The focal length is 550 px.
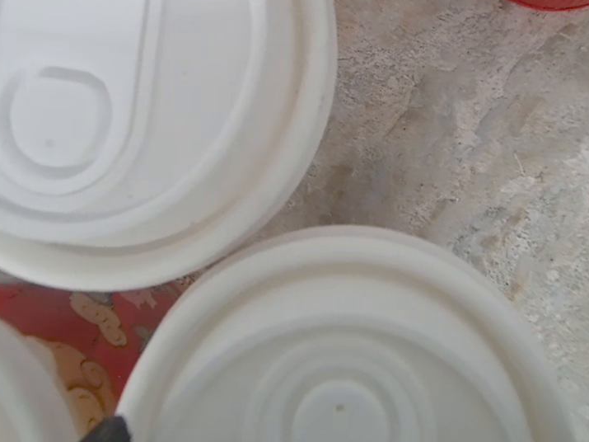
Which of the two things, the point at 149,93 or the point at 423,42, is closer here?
the point at 149,93

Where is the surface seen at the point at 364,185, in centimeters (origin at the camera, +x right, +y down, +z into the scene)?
(3.6, -1.7, 27.5)

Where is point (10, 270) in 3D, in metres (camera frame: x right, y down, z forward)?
(-0.053, 0.008, 0.118)

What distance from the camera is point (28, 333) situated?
135 millimetres

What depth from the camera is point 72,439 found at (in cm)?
12.5

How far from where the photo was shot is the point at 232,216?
0.108 metres

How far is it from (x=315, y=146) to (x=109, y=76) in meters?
0.039

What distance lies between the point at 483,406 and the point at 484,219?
0.190 meters

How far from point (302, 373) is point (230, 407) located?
0.013 m

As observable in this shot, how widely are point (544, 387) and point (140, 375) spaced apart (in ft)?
0.225

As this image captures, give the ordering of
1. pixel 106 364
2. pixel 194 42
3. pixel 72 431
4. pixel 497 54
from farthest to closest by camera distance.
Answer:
pixel 497 54 → pixel 106 364 → pixel 72 431 → pixel 194 42

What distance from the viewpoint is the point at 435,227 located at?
0.271m

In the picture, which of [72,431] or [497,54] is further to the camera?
[497,54]

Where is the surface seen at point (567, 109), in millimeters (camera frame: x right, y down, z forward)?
(137, -52, 256)

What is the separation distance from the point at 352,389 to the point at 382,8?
0.218 metres

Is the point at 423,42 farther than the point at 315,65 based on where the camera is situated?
Yes

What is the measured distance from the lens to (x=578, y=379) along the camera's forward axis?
0.266 m

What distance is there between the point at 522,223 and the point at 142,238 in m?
0.210

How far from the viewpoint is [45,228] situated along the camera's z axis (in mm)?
108

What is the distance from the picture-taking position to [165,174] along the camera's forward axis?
10.3 centimetres

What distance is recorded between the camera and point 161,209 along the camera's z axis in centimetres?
10.3

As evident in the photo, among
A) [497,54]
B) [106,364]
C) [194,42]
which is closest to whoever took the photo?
[194,42]

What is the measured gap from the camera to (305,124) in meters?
0.104
